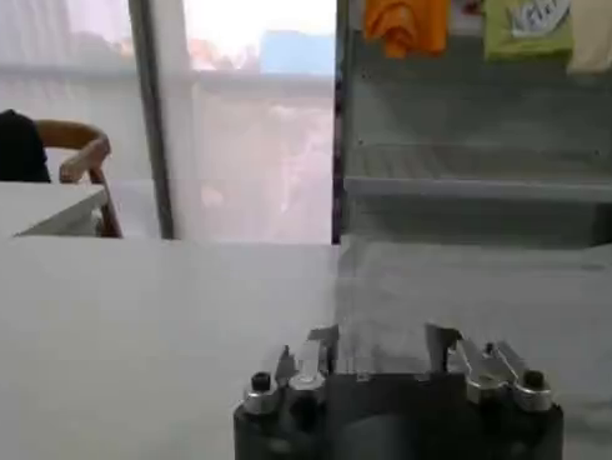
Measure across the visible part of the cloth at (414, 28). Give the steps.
Real span ≈ 17.6 cm
Edge pixels: (364, 28), (446, 28)
Span in the image = 446 - 364 = 82 px
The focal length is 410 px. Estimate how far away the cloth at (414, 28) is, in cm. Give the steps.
Depth = focal length × real span / span in the image = 410 × 17.6 / 82 = 88.0 cm
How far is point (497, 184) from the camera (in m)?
1.009
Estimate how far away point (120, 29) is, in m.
1.429
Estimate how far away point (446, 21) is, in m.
0.875
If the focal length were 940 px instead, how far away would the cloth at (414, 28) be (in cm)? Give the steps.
Depth = focal length × real span / span in the image = 940 × 17.6 / 82 = 201.8 cm
